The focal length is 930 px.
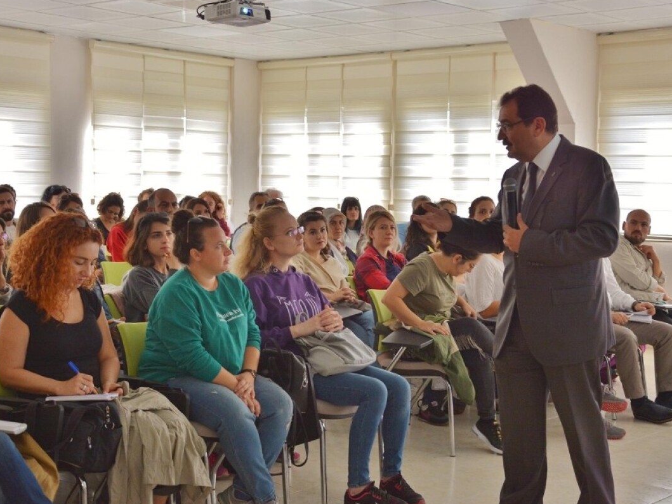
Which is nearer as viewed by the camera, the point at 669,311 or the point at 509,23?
the point at 669,311

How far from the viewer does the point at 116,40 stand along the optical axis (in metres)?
10.4

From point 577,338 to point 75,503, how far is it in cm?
217

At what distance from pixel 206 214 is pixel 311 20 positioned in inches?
100

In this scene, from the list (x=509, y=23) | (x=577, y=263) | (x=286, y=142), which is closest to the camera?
(x=577, y=263)

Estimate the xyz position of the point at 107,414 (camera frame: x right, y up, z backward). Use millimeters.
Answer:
(-763, -542, -3123)

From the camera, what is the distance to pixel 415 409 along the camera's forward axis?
231 inches

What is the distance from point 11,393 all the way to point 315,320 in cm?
131

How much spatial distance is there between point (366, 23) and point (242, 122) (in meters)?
3.50

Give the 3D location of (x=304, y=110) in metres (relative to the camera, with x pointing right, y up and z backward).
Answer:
(-0.40, 1.76, -11.67)

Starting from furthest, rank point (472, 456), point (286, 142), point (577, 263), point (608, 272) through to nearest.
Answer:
point (286, 142), point (608, 272), point (472, 456), point (577, 263)

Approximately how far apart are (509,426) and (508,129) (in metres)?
1.06

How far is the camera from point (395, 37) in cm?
966

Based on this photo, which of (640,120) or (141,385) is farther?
(640,120)

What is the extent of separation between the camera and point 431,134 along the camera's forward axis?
413 inches

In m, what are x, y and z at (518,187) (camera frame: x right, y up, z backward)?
(0.66, 0.23, -3.36)

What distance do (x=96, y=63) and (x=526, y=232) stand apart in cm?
820

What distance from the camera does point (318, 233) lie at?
5622 millimetres

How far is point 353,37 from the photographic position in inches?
382

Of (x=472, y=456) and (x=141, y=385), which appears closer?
(x=141, y=385)

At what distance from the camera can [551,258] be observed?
308cm

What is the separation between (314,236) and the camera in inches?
221

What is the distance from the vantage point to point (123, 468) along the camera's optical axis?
3141mm
